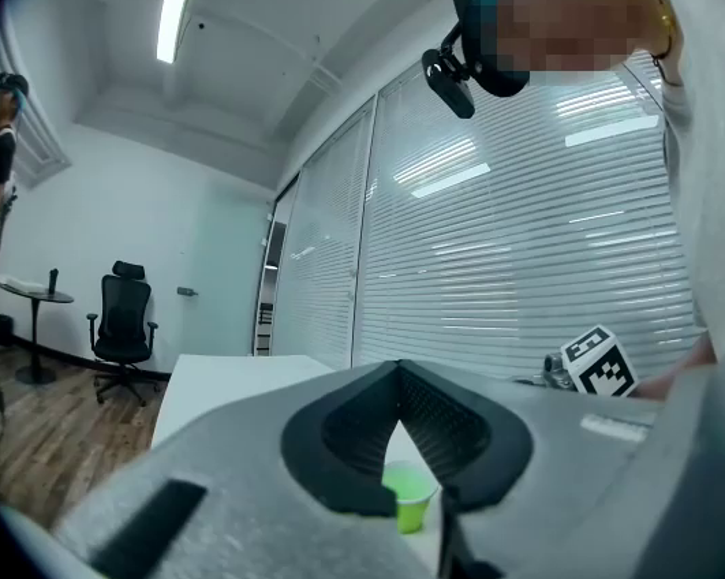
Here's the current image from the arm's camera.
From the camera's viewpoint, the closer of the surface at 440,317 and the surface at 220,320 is the surface at 440,317.
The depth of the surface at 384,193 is 82.9 cm.
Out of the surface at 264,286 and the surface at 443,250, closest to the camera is the surface at 443,250.
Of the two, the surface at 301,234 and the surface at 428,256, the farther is the surface at 301,234.
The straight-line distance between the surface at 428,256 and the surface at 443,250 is 5.5 cm.
